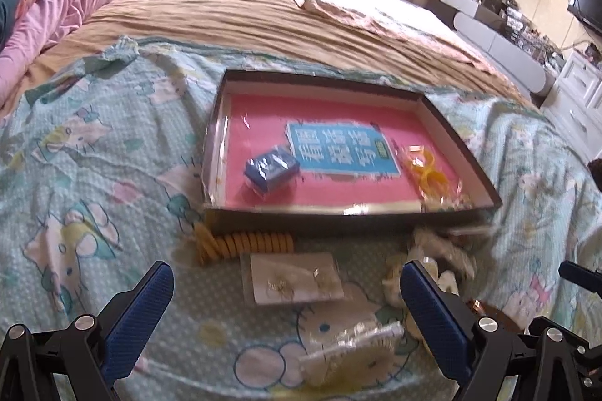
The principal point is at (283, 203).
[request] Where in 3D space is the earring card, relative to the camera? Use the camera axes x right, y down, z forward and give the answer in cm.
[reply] (0.7, 6.5, 18.6)
